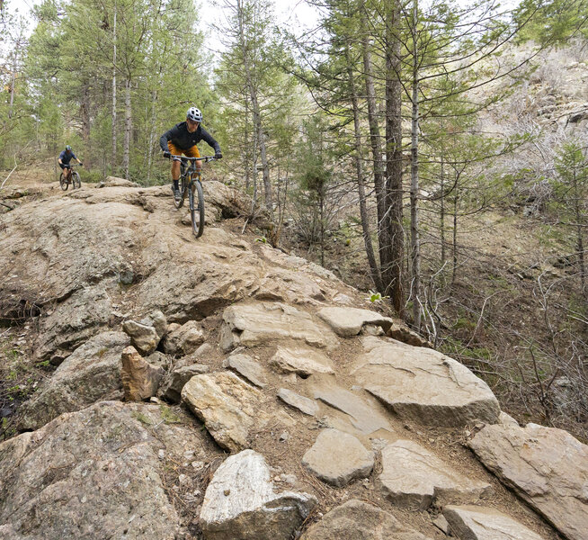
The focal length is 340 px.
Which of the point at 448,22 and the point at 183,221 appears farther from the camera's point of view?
the point at 183,221

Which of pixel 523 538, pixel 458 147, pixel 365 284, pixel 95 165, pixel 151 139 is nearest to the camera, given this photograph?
pixel 523 538

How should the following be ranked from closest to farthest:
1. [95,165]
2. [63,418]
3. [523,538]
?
[523,538]
[63,418]
[95,165]

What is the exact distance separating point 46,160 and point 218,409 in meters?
24.7

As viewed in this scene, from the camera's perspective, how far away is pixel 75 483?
6.70ft

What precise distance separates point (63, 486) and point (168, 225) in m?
4.88

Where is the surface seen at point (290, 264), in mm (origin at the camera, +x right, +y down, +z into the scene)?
(-59, -109, 6324)

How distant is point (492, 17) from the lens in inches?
185

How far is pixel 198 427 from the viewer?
8.53ft

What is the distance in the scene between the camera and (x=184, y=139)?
6.32 m

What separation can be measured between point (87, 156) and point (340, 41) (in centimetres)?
1875

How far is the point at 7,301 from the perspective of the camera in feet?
15.3

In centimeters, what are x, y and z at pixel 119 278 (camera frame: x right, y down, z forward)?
(-253, 12, 488)

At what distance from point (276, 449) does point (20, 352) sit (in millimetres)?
3594

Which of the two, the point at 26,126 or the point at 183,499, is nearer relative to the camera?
the point at 183,499

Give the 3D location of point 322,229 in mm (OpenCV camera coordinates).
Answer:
(969, -1399, 11555)

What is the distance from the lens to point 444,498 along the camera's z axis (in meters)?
2.10

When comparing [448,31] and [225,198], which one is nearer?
[448,31]

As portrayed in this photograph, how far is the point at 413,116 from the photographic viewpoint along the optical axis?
5438mm

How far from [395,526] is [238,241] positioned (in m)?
5.35

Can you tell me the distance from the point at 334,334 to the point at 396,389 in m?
1.16

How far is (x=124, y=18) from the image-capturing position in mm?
14500

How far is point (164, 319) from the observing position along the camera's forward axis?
3867mm
